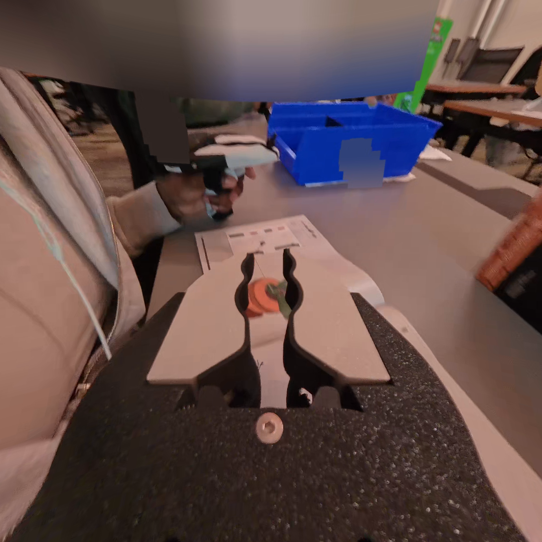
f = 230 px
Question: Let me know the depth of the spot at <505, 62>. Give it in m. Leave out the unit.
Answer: 2.058

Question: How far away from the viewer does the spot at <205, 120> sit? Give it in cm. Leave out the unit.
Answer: 72.1

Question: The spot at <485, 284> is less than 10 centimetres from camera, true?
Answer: No

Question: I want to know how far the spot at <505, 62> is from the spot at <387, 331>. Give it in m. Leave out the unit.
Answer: 3.449

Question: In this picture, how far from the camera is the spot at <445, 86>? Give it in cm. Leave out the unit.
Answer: 172.1

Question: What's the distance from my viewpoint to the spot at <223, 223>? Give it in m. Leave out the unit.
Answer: 0.357

